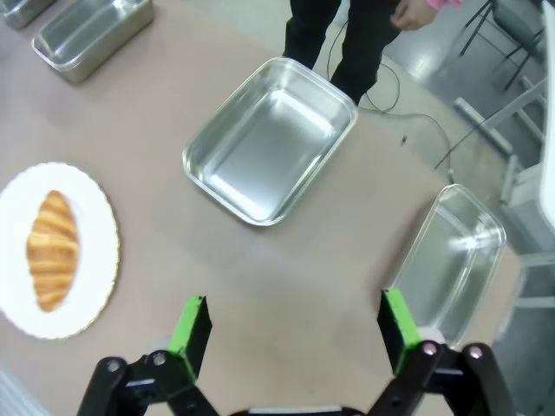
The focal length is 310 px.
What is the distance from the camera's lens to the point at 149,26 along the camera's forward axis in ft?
1.31

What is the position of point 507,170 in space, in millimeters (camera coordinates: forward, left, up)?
(1537, -1398, 268)

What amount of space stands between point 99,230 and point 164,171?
10.6cm

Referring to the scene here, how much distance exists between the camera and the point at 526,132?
5.403ft

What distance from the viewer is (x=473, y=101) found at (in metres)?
1.60

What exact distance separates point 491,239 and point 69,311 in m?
0.55

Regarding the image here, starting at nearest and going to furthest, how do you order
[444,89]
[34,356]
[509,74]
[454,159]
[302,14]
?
[34,356]
[302,14]
[454,159]
[444,89]
[509,74]

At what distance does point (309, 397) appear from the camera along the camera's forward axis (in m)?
0.33

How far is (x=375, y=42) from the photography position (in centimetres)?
84.4

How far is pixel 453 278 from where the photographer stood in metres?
0.38

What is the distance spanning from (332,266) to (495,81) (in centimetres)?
220.3

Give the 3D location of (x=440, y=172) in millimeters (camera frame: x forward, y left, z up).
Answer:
(1454, -837, 217)

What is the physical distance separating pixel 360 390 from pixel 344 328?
0.285ft

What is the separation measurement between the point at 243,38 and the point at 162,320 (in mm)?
398

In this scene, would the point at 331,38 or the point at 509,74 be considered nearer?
the point at 331,38

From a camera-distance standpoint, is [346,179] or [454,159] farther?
[454,159]

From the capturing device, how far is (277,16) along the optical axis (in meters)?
1.54

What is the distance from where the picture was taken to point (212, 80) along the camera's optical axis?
0.39 meters

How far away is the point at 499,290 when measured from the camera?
0.39 m

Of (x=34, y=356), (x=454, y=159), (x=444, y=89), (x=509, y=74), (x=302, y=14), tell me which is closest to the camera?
(x=34, y=356)

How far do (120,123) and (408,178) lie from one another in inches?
15.48

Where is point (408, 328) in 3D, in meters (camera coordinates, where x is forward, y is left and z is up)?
(0.102, -0.048, -0.042)

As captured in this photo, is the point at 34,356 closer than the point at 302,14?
Yes
